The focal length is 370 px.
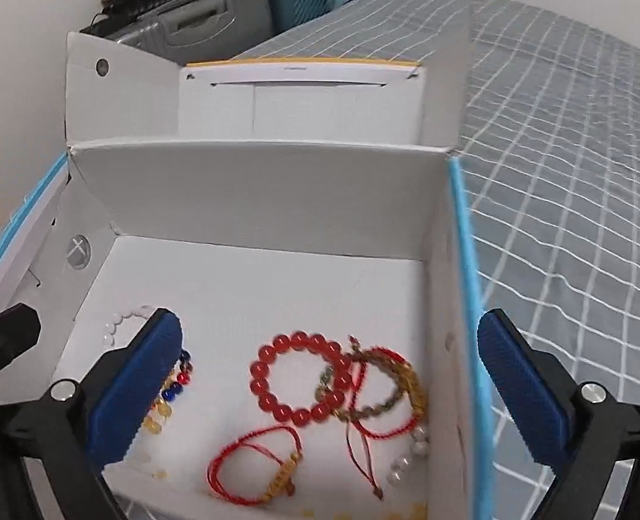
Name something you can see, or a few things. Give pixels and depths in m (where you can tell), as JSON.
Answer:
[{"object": "brown bead bracelet", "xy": [372, 396]}, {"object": "grey checked cover", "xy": [622, 181], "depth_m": 0.379}, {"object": "red bead bracelet", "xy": [294, 378]}, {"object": "looped red string bracelet", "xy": [258, 465]}]

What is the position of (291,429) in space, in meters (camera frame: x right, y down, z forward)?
(-0.021, 0.119, 0.238)

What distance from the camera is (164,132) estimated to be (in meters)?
0.441

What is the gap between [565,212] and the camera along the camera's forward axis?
34.7cm

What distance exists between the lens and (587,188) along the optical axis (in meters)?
0.372

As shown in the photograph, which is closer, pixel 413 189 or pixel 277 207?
pixel 413 189

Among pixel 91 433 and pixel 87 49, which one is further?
pixel 87 49

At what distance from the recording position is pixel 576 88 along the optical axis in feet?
1.791

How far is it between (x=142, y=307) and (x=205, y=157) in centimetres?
14.9

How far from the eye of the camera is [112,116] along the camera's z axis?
326mm

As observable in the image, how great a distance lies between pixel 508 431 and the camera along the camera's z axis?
0.716 ft

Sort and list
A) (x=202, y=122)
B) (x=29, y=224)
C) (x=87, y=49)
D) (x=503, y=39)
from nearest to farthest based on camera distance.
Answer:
(x=29, y=224) → (x=87, y=49) → (x=202, y=122) → (x=503, y=39)

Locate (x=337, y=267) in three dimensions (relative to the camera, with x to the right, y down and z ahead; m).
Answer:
(0.015, 0.007, 0.323)

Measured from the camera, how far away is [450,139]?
0.247m

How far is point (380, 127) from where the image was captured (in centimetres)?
43.9

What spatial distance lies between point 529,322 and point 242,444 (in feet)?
0.795

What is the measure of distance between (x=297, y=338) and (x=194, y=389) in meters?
0.090

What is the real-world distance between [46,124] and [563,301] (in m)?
1.070
